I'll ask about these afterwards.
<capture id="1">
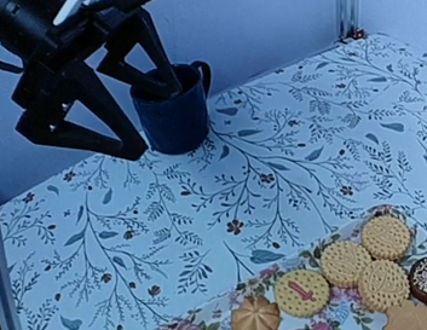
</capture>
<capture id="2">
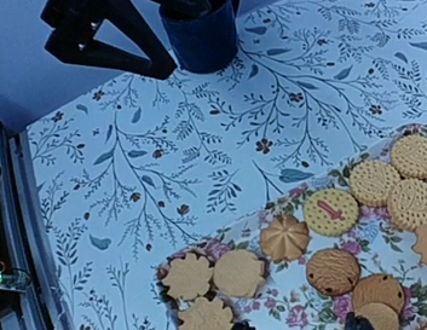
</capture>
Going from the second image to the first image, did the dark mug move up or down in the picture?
down
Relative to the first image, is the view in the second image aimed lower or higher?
lower
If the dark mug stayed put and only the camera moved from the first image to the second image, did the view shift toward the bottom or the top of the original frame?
the bottom
